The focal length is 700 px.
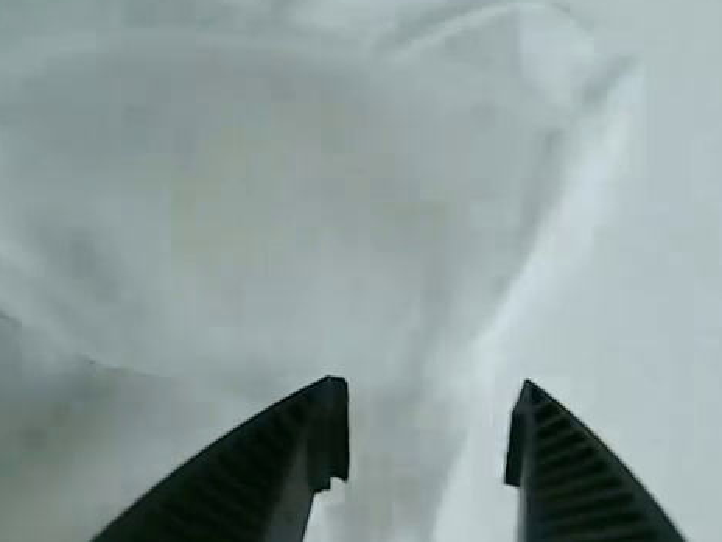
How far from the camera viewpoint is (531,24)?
0.159 meters

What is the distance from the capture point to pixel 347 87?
161 mm

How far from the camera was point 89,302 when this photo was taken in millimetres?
168

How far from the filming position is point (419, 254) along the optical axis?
16.7cm

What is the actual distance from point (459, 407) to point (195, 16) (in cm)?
10.9

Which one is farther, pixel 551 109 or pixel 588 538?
pixel 551 109

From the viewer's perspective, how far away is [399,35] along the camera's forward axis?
6.27 inches

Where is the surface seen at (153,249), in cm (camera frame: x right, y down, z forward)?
(-4.8, -0.5, 16.6)

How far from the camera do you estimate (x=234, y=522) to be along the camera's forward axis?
95 millimetres

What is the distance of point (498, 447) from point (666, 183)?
0.249 ft

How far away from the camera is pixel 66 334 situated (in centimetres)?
16.9

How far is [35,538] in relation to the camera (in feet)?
0.581

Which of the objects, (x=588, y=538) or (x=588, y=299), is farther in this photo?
(x=588, y=299)

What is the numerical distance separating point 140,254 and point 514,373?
94mm

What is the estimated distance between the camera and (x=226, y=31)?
0.521 ft

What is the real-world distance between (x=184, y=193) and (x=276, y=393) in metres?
0.052

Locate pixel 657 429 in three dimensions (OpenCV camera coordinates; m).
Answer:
(0.075, 0.040, 0.174)

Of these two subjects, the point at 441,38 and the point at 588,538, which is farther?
the point at 441,38

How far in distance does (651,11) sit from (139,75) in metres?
0.115

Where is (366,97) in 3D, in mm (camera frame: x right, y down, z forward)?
(1, -39, 161)

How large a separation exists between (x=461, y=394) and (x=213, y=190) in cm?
7.7
